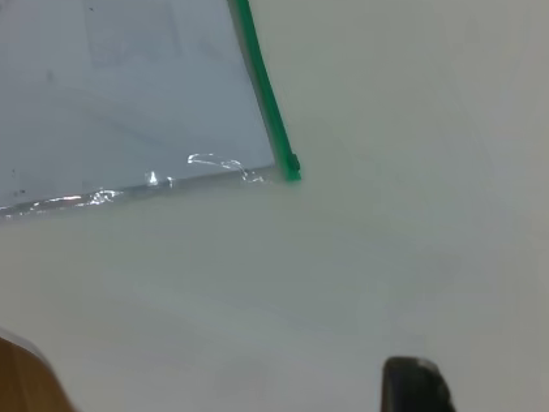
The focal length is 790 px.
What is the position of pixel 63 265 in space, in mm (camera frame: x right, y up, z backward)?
(-130, -37, -486)

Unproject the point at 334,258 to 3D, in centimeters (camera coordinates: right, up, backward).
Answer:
(3.9, -3.4, -51.4)

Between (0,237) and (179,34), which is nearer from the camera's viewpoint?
(0,237)

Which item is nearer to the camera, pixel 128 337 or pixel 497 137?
pixel 128 337

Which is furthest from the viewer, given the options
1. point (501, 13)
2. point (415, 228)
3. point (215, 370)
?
point (501, 13)

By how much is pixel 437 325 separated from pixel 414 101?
172 millimetres

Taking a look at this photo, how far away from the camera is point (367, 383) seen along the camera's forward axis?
1.567ft

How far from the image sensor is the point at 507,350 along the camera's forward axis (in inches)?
19.71

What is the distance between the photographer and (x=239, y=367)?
47.2 centimetres

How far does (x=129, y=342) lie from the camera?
470 mm

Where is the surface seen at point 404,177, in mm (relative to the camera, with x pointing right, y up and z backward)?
(90, 19, -550)

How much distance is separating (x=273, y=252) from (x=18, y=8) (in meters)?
0.263

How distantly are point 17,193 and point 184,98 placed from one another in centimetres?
13.3

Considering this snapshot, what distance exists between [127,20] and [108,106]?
3.08 inches

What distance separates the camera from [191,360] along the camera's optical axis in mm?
469

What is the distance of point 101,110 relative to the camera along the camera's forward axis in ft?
1.780

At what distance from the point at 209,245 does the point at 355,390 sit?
12.6 cm

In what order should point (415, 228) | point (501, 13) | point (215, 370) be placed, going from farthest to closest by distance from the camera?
point (501, 13) → point (415, 228) → point (215, 370)

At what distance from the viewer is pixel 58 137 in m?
0.527

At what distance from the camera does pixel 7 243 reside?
48.8 centimetres

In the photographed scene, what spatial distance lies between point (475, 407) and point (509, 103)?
23.2cm

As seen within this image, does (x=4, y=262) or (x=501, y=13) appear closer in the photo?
(x=4, y=262)

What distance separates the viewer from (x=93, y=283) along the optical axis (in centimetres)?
48.4
